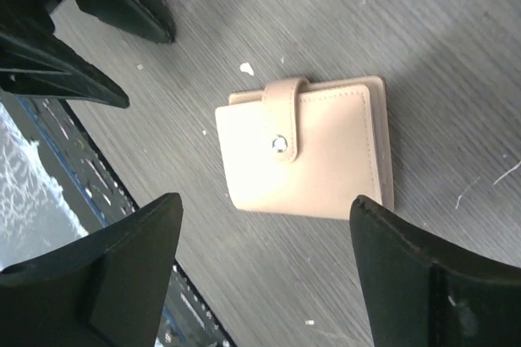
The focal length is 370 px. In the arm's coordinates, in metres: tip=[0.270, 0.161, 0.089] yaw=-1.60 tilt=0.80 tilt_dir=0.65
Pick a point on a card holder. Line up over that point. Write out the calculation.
Card holder: at (303, 131)
Going straight down, the gripper lands at: (323, 165)
Gap right in the picture ≈ -0.013 m
Gap up in the picture ≈ 0.018 m
Picture right, in the arm's axes = (cos(yaw), sin(yaw)) = (cos(-1.60), sin(-1.60)) = (-0.029, -1.000)
Picture up, in the arm's axes = (-sin(yaw), cos(yaw)) = (1.000, -0.029)
Move = gap right * picture right + gap up * picture up = -0.013 * (-0.029, -1.000) + 0.018 * (1.000, -0.029) = (0.018, 0.012) m
Goal = tip + move = (0.270, 0.161) + (0.018, 0.012) = (0.288, 0.173) m
Distance to move = sqrt(0.018^2 + 0.012^2) = 0.022 m
Lined up before moving (within 0.02 m)? 0.022 >= 0.02, so no
